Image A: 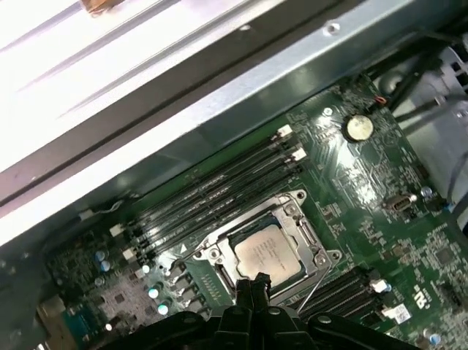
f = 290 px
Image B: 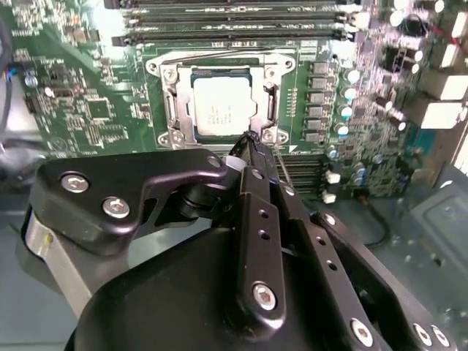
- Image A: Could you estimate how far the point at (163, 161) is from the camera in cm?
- 17.2 cm.
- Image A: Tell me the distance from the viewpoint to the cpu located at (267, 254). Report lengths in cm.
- 22.5 cm.
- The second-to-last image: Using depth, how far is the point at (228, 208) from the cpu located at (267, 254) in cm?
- 4.7 cm.
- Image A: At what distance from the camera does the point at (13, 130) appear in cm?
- 25.6 cm.
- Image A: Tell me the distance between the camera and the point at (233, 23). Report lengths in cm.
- 25.5 cm.
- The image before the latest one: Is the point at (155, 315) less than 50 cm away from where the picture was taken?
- Yes.
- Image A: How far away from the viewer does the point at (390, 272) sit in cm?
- 23.1 cm.
